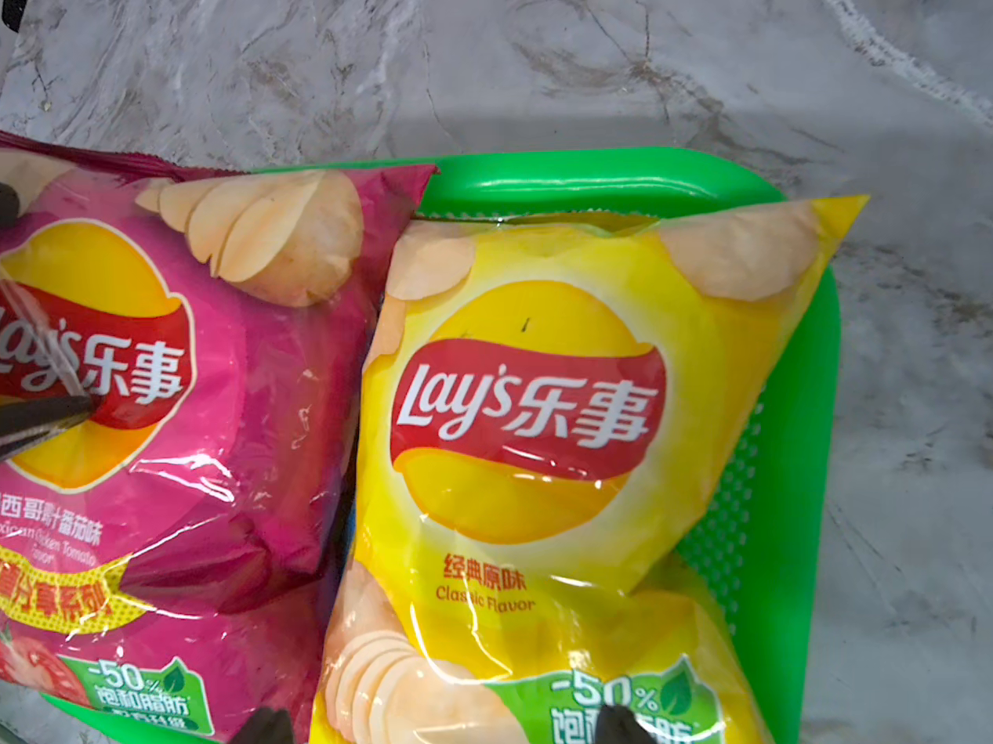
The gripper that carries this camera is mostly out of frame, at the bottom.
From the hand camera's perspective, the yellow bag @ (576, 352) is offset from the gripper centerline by 41 mm up.
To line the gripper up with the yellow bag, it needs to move 36 mm to the right.
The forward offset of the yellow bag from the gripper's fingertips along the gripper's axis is 77 mm.
